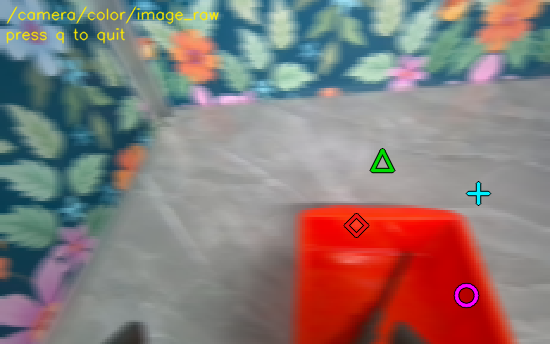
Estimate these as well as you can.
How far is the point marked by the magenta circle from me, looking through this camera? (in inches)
roughly 7.0 inches
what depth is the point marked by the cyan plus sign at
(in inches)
roughly 11.2 inches
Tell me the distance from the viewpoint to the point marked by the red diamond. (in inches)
roughly 8.7 inches
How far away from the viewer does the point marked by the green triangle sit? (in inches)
roughly 13.2 inches
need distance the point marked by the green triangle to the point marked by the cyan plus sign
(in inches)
roughly 4.3 inches
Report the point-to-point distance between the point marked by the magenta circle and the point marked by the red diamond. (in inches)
roughly 3.5 inches
